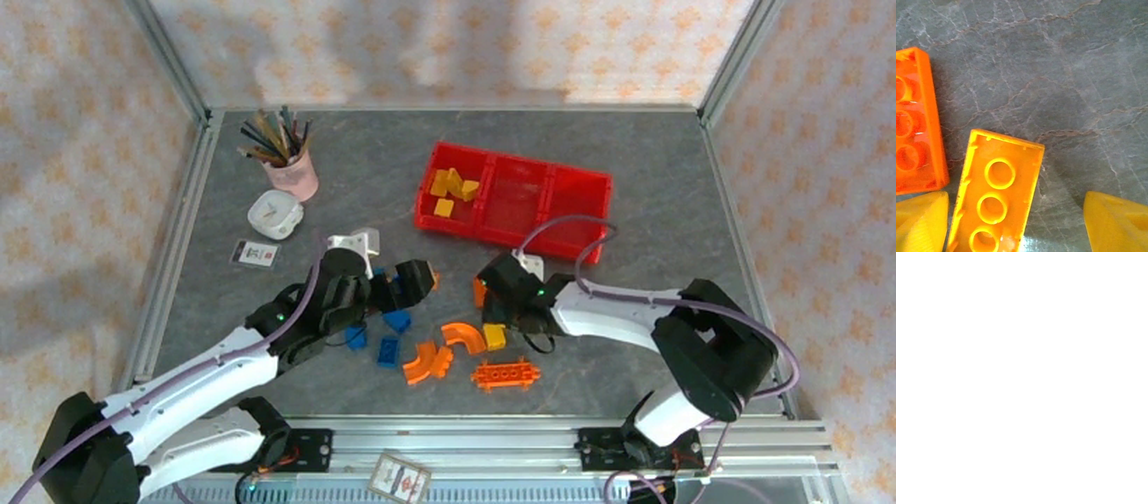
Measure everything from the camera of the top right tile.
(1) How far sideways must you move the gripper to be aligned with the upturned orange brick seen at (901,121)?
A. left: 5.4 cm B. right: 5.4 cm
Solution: A.
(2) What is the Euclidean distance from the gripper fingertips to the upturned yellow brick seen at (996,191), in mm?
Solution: 12 mm
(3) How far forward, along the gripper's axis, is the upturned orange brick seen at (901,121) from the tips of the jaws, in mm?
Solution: 19 mm
